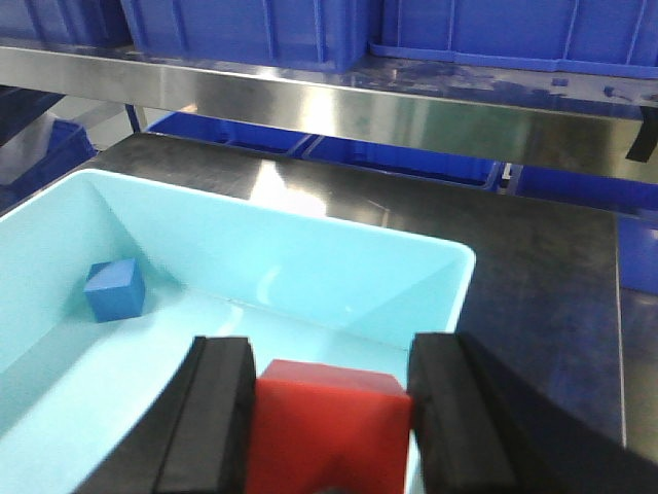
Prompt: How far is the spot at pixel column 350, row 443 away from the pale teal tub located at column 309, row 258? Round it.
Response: ~27 cm

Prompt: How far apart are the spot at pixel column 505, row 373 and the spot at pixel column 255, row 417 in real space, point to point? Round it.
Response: ~5 cm

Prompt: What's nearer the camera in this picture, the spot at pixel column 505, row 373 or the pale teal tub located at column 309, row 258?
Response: the spot at pixel column 505, row 373

